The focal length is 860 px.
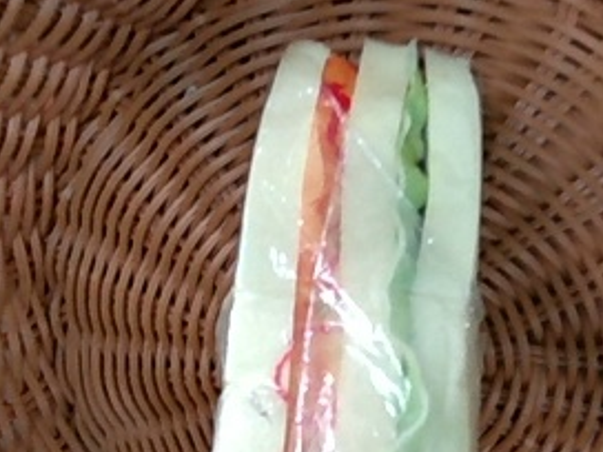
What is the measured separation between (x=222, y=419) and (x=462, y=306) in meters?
0.053

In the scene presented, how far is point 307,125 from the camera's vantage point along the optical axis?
19.5cm

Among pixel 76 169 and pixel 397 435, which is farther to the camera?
pixel 76 169

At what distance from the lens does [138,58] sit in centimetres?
25.1

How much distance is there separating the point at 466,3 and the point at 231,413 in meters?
0.118

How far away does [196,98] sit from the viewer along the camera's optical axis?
0.245 meters

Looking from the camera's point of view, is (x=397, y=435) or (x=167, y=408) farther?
(x=167, y=408)

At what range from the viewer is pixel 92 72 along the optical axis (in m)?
0.248

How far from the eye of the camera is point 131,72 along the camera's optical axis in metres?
0.253

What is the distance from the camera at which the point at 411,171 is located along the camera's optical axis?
189mm

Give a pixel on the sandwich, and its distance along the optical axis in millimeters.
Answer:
(353, 391), 166 millimeters

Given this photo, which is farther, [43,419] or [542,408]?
[43,419]

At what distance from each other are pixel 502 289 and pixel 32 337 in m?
0.147

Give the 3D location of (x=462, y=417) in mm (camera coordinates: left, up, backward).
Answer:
(-32, -38, -167)

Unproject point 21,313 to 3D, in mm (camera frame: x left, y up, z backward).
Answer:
(85, -27, -277)

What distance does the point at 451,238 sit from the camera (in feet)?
0.597

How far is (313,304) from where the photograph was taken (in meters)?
0.176
